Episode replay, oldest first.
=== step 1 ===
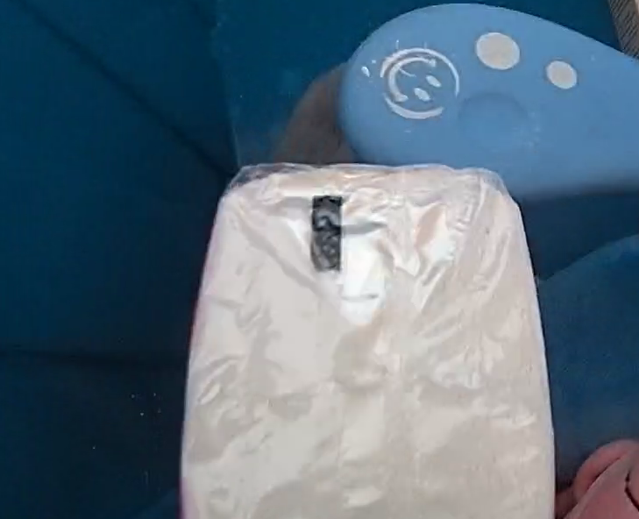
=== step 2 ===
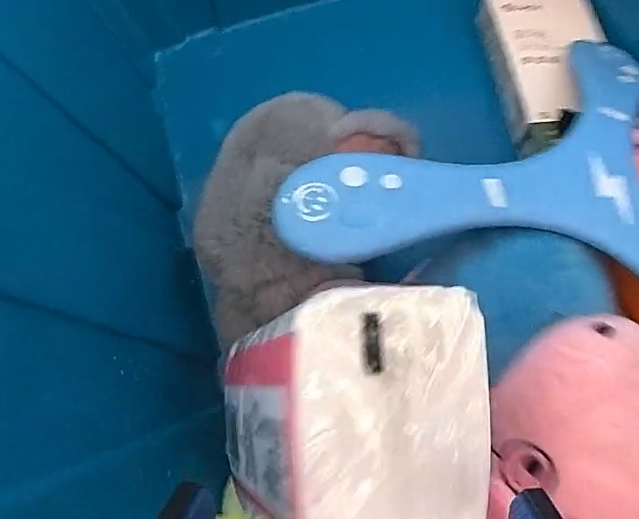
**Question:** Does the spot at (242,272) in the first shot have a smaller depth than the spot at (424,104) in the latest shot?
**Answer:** yes

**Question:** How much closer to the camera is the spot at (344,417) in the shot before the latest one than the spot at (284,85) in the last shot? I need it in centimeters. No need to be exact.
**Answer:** 24 centimeters

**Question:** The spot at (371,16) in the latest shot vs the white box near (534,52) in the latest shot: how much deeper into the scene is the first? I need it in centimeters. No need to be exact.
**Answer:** approx. 4 centimeters

